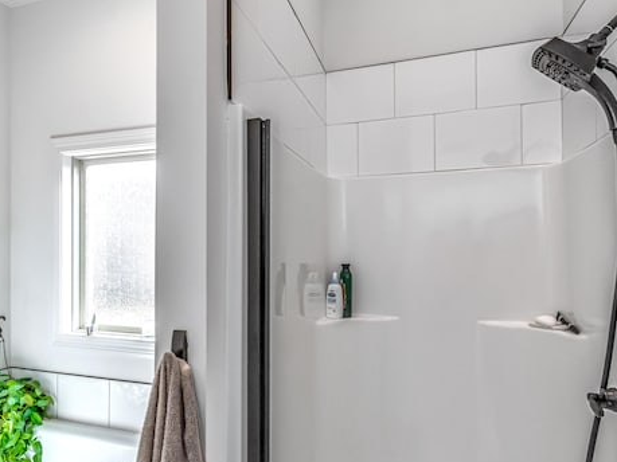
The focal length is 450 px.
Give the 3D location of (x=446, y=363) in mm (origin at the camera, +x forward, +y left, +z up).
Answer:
(1411, -419, -408)

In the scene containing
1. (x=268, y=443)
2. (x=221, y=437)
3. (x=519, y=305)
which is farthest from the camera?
(x=519, y=305)

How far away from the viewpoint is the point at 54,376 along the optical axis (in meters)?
1.93

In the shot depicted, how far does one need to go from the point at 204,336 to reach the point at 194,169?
0.29m

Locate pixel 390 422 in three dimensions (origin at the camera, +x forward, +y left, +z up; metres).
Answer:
(1.42, -0.25, -0.61)

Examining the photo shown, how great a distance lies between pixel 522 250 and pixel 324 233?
0.59 metres

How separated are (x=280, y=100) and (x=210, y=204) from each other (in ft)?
1.44

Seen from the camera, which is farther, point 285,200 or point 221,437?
point 285,200

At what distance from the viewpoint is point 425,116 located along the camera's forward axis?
4.98 feet

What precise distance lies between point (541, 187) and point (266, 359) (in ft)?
3.24

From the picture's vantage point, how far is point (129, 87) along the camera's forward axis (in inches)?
75.5

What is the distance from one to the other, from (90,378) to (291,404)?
3.99 ft

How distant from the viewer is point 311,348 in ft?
4.38

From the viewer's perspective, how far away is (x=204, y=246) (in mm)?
754

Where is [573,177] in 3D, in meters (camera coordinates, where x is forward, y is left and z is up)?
(1.26, -0.69, 0.14)

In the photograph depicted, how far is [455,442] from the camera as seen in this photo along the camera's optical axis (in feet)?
4.50

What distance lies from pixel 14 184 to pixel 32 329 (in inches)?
28.0

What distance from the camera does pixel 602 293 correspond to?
1100 mm

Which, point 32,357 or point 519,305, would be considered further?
point 32,357

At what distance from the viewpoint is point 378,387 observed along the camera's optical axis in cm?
144

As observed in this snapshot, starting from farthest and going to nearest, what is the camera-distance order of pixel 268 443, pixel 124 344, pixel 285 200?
pixel 124 344 → pixel 285 200 → pixel 268 443

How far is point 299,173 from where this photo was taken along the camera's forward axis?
3.98 ft

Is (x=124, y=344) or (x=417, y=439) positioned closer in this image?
(x=417, y=439)
